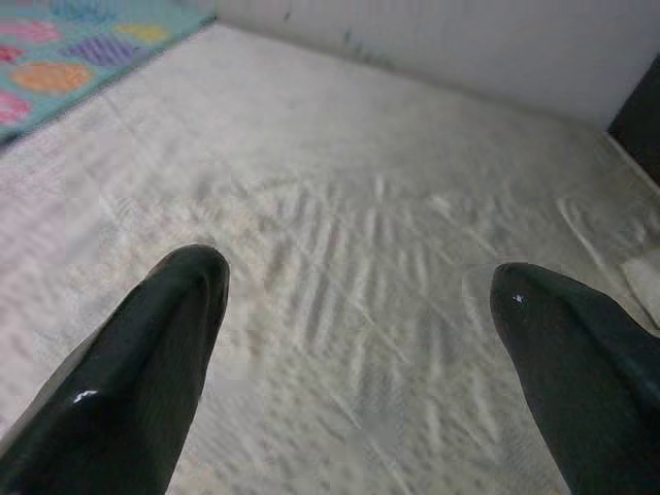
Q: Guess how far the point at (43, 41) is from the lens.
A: about 33.8 in
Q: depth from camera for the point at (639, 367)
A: about 2.4 in
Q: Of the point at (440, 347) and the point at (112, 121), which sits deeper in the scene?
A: the point at (112, 121)
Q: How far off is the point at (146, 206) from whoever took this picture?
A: about 22.2 in
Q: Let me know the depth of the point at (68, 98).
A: about 28.4 in
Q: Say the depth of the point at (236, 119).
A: about 31.6 in
